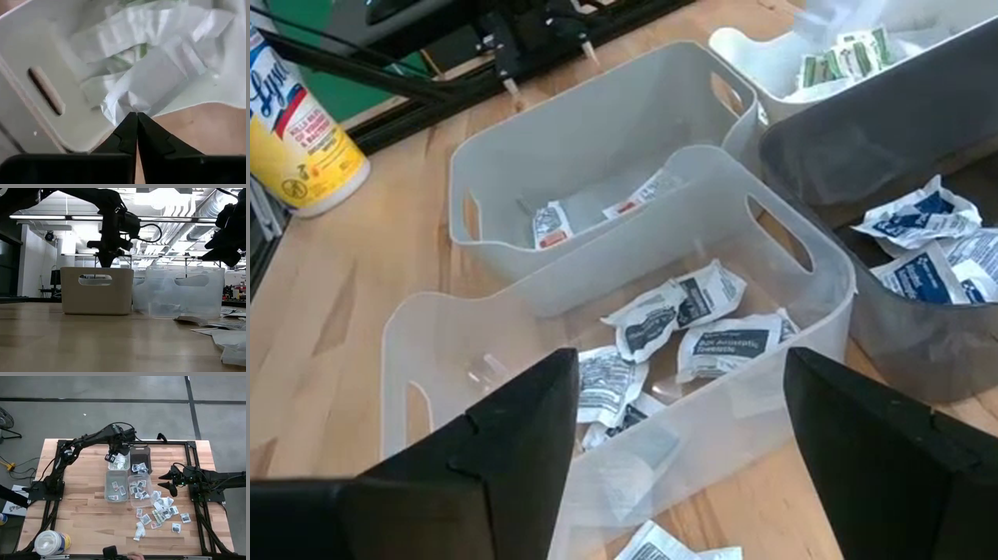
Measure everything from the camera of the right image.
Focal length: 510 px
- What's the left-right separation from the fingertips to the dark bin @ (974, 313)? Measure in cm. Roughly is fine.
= right: 9
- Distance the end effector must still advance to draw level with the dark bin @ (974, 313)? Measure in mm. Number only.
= 49
